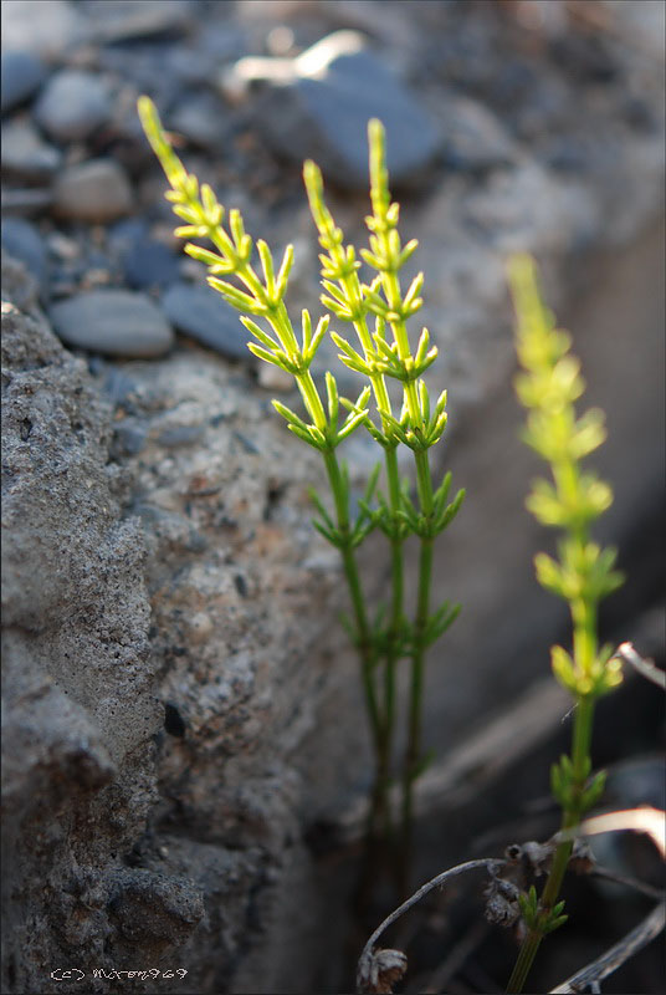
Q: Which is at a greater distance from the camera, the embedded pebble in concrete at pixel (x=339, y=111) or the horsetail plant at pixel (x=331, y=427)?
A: The embedded pebble in concrete
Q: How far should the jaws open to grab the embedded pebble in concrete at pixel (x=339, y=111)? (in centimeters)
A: 2.8 centimeters
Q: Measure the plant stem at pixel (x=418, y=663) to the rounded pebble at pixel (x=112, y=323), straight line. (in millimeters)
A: 81 millimeters
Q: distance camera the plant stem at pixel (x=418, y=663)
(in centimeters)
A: 21.7 centimeters
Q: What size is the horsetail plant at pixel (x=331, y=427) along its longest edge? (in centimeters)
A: 11.2 centimeters
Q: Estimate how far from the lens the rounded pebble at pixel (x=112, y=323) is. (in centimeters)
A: 23.6 centimeters
